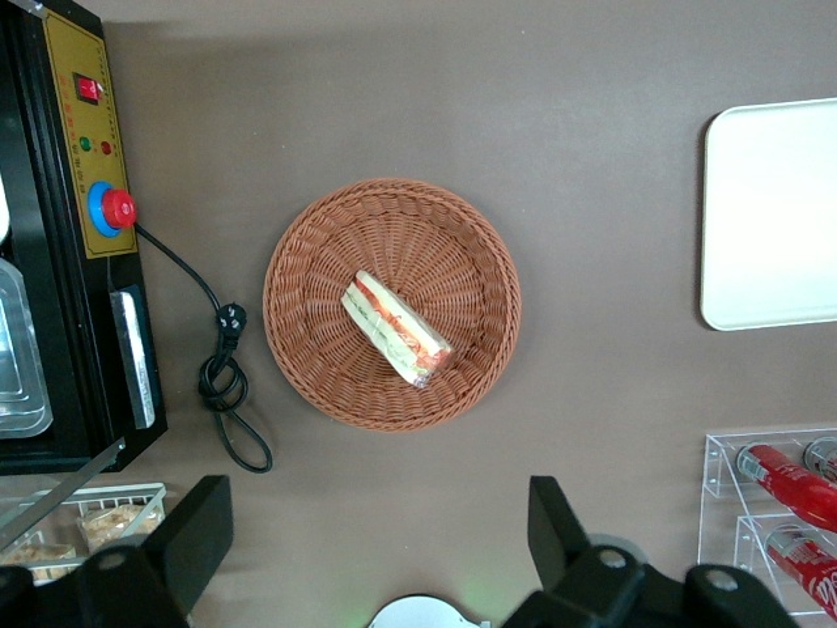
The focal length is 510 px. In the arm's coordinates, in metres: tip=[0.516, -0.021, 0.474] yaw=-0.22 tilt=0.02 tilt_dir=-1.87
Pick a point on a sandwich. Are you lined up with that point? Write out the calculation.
Sandwich: at (396, 329)
Spot straight below the gripper: (410, 296)
Error right in the image ≈ -0.013 m
Error up in the image ≈ -0.024 m
Image right, in the arm's axes = (cos(yaw), sin(yaw)) = (cos(-0.22), sin(-0.22)) = (0.976, -0.218)
Image up, in the arm's axes = (-sin(yaw), cos(yaw)) = (0.218, 0.976)
Move = error right × image right + error up × image up = -0.013 × (0.976, -0.218) + (-0.024) × (0.218, 0.976) = (-0.018, -0.021) m
New position = tip + move = (0.516, -0.021) + (-0.018, -0.021) = (0.498, -0.042) m
Distance to move = √((-0.018)² + (-0.021)²) = 0.028 m
Lined up (within 0.02 m)? 0.028 ≥ 0.02, so no
